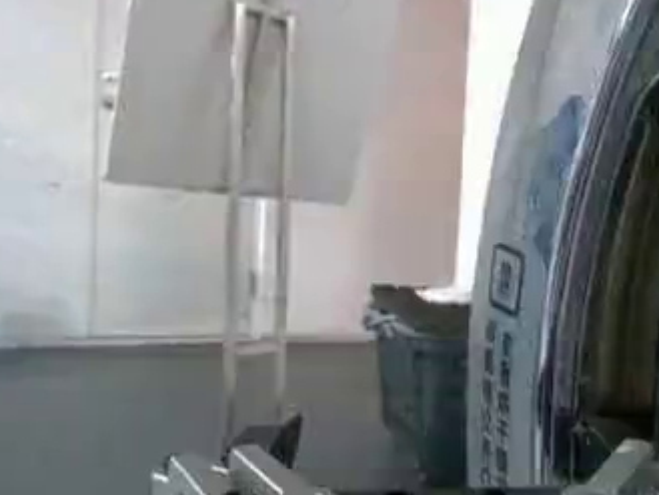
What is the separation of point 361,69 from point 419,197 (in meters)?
2.036

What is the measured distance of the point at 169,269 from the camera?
3378 mm

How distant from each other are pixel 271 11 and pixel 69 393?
5.187 feet

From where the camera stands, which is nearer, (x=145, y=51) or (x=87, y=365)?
(x=145, y=51)

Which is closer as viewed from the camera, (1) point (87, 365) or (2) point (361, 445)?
(2) point (361, 445)

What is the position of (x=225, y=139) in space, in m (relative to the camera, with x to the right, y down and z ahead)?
(-0.206, -0.218, 1.386)

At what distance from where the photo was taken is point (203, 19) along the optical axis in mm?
1306

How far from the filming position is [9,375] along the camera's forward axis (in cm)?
259.6

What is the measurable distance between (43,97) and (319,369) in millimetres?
1760

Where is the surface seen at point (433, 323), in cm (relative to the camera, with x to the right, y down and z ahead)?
(22.7, 16.4, 141.4)

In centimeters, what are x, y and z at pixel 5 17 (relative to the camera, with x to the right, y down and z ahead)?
(-140.2, -100.0, 308.8)

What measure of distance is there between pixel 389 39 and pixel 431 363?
73.3 centimetres

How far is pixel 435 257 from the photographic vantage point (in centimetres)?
352.7

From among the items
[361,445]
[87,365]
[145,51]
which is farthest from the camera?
[87,365]

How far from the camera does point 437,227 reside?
11.559 feet

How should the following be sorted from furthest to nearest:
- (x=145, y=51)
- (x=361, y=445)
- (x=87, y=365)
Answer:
(x=87, y=365) → (x=361, y=445) → (x=145, y=51)

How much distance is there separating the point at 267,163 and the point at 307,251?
1951 mm

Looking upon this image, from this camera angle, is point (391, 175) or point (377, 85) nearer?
point (377, 85)

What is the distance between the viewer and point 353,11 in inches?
57.43

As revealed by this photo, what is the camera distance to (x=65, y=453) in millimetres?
1735

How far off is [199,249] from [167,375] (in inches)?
36.27

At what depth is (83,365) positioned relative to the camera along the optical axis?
279.2cm

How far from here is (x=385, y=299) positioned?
1.617 meters
